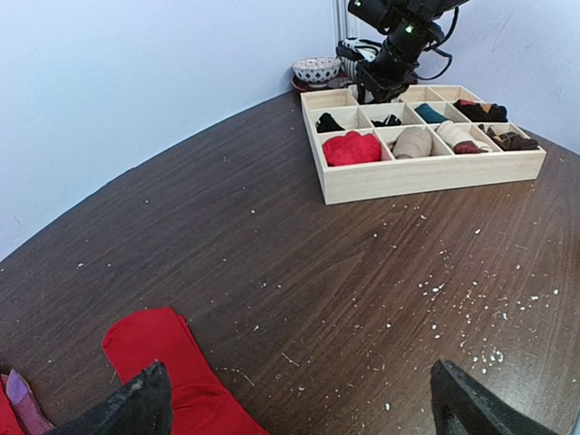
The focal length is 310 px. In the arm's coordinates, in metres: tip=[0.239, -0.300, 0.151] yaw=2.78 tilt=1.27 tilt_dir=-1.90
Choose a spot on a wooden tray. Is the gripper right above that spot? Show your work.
Wooden tray: pixel (441, 171)
Spot straight below the gripper: below the picture
Error right in the picture: about 0.164 m
Error up in the picture: about 0.272 m
Picture right, in the arm's axes = (cos(yaw), sin(yaw)) = (cos(2.78), sin(2.78)) = (-0.935, 0.354)
Picture up, in the arm's axes = (-sin(yaw), cos(yaw)) = (-0.354, -0.935)
Move = error right * picture right + error up * picture up = 0.164 * (-0.935, 0.354) + 0.272 * (-0.354, -0.935) = (-0.250, -0.196) m
New position = tip + move = (0.239, -0.300) + (-0.250, -0.196) = (-0.011, -0.496) m
Length of the move = sqrt((-0.250)^2 + (-0.196)^2) = 0.318 m
Lined up (within 0.02 m)? 0.318 >= 0.02, so no
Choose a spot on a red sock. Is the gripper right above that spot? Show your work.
Red sock: pixel (151, 335)
Spot straight below the gripper: below the picture
Error right in the picture: about -0.151 m
Error up in the picture: about 0.081 m
Picture right, in the arm's axes = (cos(yaw), sin(yaw)) = (cos(2.78), sin(2.78)) = (-0.935, 0.354)
Picture up, in the arm's axes = (-sin(yaw), cos(yaw)) = (-0.354, -0.935)
Move = error right * picture right + error up * picture up = -0.151 * (-0.935, 0.354) + 0.081 * (-0.354, -0.935) = (0.113, -0.129) m
New position = tip + move = (0.239, -0.300) + (0.113, -0.129) = (0.352, -0.429) m
Length of the move = sqrt(0.113^2 + (-0.129)^2) = 0.171 m
Lined up (within 0.02 m)? 0.171 >= 0.02, so no
